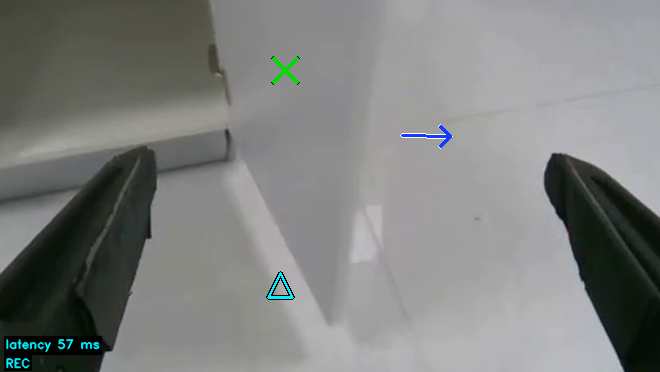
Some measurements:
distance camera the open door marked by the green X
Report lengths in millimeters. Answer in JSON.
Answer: {"answer_mm": 488}
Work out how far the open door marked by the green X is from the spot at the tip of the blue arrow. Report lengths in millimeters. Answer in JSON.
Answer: {"answer_mm": 611}
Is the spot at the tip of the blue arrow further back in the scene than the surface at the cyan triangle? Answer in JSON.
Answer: {"answer": true}
